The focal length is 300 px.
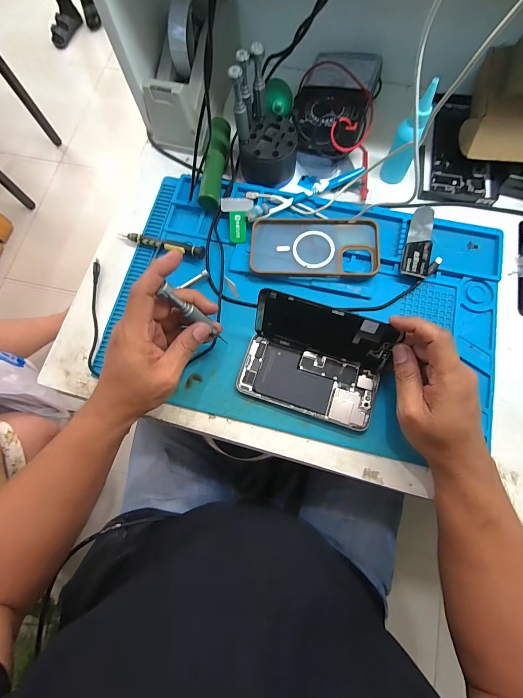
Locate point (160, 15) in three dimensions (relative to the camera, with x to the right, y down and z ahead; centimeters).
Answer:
(-13.3, -43.8, 40.0)

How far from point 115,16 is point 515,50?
1.595 feet

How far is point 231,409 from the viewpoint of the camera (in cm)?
36.7

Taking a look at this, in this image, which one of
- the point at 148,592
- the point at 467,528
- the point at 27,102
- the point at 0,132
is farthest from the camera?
the point at 0,132

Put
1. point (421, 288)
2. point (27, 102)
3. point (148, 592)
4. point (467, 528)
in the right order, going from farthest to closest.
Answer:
point (27, 102) → point (421, 288) → point (467, 528) → point (148, 592)

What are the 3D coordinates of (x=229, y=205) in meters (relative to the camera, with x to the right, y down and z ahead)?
(-0.044, -0.199, 0.422)

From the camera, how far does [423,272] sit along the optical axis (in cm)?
38.3

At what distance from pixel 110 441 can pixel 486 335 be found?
451 millimetres

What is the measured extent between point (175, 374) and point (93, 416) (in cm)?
8.5

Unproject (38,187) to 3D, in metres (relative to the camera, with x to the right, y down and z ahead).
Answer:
(-1.053, -0.760, 1.437)

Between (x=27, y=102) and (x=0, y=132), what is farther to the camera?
(x=0, y=132)

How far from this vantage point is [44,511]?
28.6 centimetres

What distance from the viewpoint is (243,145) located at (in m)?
0.41

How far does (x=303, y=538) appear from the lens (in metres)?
0.37

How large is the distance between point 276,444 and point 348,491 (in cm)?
22.9

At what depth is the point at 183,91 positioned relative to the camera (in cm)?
39.3

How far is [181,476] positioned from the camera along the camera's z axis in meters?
0.52

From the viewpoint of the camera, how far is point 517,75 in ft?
1.22

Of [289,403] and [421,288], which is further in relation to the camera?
[421,288]

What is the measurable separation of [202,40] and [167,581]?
0.65m

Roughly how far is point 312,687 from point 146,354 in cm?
28.3

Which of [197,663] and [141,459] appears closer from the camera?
[197,663]

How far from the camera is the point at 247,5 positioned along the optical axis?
447 millimetres
